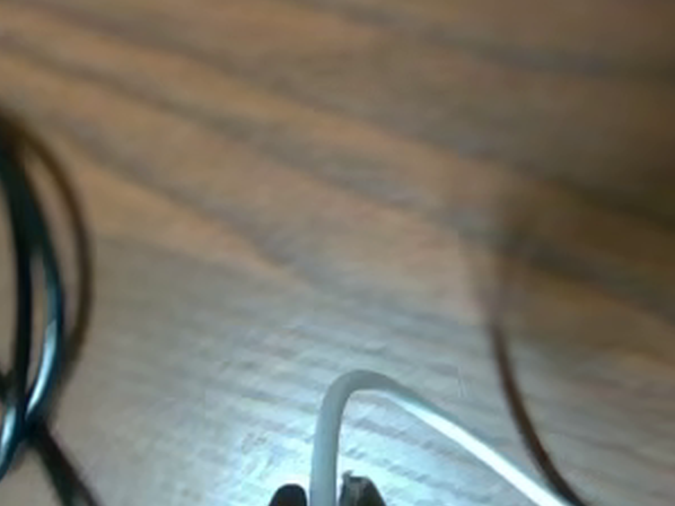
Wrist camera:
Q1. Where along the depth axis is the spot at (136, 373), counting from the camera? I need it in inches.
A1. 6.6 inches

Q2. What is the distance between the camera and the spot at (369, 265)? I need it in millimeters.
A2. 149 millimeters

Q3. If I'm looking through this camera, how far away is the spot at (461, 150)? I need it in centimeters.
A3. 14.3 centimeters

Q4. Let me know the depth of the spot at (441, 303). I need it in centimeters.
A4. 14.6 centimeters

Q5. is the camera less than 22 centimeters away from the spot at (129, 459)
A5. yes

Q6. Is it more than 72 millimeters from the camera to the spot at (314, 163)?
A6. yes

